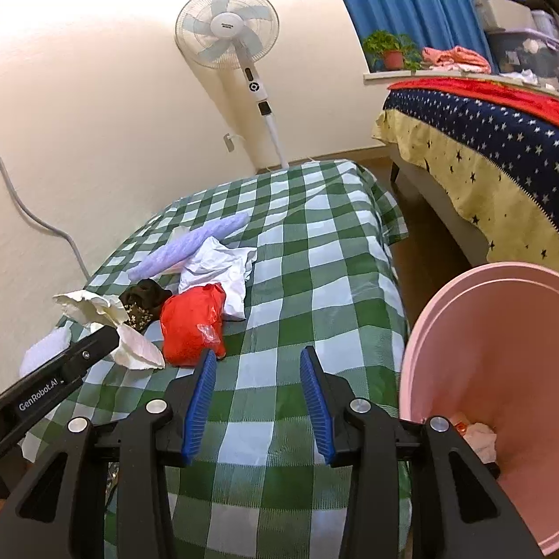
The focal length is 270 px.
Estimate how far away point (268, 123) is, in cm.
110.6
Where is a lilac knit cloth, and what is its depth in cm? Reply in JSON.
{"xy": [177, 250], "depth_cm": 27.4}
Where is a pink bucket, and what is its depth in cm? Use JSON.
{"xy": [474, 350], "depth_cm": 22.4}
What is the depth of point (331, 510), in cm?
9.8
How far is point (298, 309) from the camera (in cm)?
21.8
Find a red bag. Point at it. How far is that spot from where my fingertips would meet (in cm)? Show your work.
Where the fingertips would meet: at (259, 365), depth ≈ 12.9 cm
Red bag: at (192, 316), depth ≈ 21.6 cm
Ahead = object depth − fingertip depth = 21.6 − 12.9 = 8.7 cm
Right of the fingertips ≈ -5.4 cm
Down from the fingertips ≈ -1.6 cm
Straight-line distance = √(ahead² + right² + down²) = √(8.7² + (-5.4)² + (-1.6)²) = 10.4 cm
